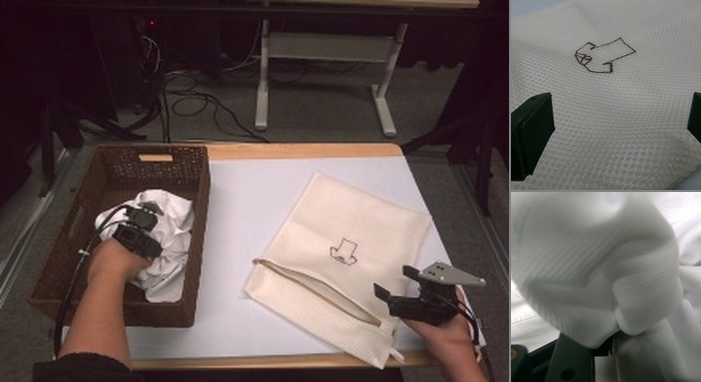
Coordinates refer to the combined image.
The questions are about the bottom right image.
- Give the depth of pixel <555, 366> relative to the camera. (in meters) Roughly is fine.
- 0.06 m
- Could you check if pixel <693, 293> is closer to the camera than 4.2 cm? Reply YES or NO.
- NO
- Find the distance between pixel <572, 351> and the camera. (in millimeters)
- 65 mm
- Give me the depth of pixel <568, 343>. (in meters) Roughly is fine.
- 0.07 m
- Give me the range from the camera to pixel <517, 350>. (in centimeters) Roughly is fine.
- 7 cm
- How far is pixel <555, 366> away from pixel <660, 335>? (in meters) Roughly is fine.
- 0.04 m
